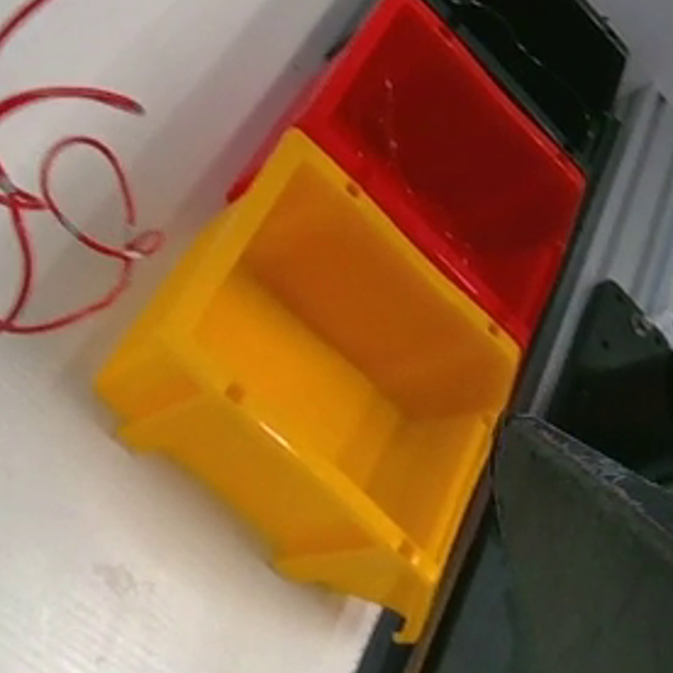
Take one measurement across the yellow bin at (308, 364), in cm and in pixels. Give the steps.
Physical span ≈ 12.8 cm
Edges: (241, 516), (441, 276)
Apparent span = √((441 - 241)² + (516 - 276)²) = 312 px
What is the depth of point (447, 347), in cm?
42.2
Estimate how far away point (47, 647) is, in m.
0.342
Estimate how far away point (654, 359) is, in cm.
50.4
